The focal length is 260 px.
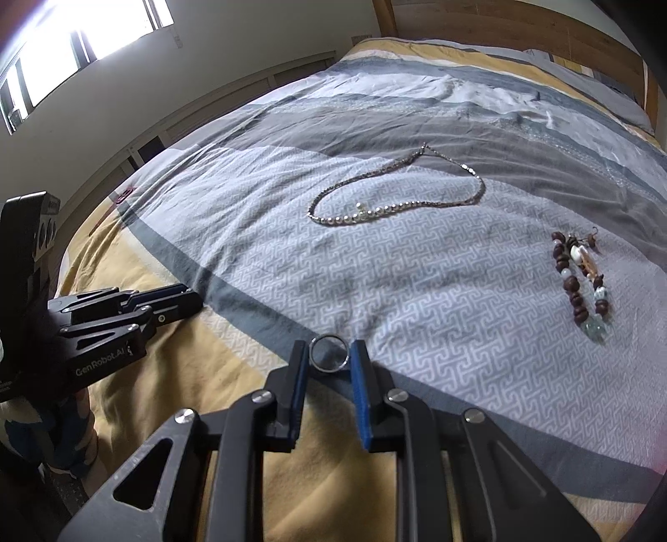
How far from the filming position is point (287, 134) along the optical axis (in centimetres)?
32.9

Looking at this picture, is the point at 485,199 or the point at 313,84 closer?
the point at 485,199

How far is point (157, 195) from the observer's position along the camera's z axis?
322 mm

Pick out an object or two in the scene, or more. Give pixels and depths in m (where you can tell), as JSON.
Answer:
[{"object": "plain dark band ring", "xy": [329, 352]}, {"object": "quilt", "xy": [417, 284], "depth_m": 0.136}, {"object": "pearl necklace", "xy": [396, 195]}]

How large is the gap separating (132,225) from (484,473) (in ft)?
1.45

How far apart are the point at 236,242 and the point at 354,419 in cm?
15.9

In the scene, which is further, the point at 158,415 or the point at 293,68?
the point at 293,68

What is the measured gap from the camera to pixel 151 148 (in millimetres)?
894

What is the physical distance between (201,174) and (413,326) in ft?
1.16

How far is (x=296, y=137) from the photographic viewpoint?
31.2cm

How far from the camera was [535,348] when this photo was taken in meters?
0.10

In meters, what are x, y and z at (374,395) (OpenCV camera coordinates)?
(0.015, 0.038, 0.079)

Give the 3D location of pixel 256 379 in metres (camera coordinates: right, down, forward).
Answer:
(-0.039, 0.052, 0.125)

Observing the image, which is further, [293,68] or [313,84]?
[293,68]

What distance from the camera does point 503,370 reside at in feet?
0.31

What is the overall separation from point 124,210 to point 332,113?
1.284 ft

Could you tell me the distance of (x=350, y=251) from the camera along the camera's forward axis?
6.40 inches

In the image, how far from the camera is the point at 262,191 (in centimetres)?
23.5
